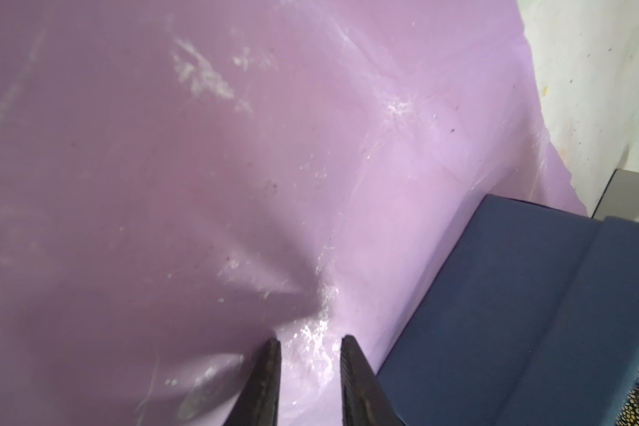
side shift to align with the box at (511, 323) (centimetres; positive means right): 9.0
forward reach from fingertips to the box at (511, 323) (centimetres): 1.9
